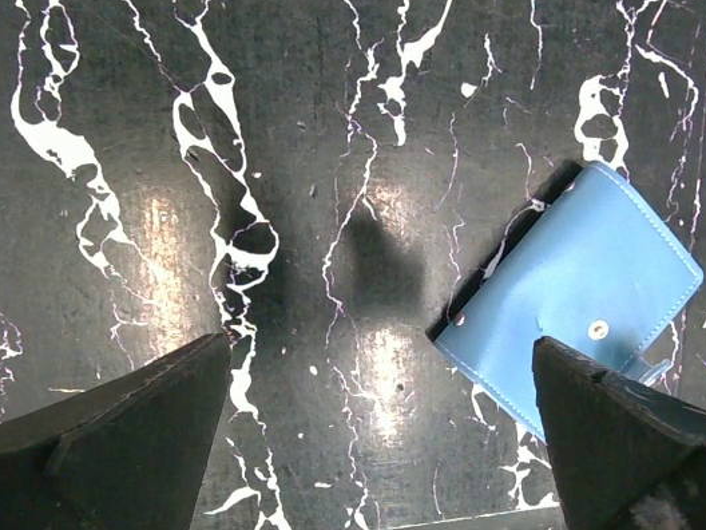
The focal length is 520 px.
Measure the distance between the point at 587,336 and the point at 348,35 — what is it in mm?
157

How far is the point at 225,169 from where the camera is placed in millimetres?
206

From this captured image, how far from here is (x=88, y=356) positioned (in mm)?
210

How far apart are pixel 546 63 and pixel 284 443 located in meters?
0.196

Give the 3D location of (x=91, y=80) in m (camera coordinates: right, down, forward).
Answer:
(-0.095, -0.067, 0.196)

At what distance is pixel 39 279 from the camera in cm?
20.4

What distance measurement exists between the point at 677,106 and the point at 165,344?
244 mm

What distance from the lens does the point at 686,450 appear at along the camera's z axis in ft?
0.230

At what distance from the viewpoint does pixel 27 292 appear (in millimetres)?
204

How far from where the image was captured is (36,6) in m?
0.190

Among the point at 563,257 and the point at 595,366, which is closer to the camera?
the point at 595,366

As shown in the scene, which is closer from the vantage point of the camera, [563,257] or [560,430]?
[560,430]

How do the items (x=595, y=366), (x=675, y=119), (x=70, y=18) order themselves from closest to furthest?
(x=595, y=366) < (x=70, y=18) < (x=675, y=119)

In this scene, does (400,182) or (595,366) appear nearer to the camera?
(595,366)

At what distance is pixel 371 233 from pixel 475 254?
0.047 meters

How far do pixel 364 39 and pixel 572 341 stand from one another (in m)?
0.150

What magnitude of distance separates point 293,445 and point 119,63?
0.543 feet

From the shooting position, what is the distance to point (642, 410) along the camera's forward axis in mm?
87

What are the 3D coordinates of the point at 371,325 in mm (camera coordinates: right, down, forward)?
(8, 26, 223)

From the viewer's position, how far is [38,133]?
0.196 m

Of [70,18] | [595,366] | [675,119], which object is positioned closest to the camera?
[595,366]

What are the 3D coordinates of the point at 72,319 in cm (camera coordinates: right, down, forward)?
(-10.8, 2.1, 20.7)

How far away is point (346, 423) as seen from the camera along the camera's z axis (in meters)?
0.228
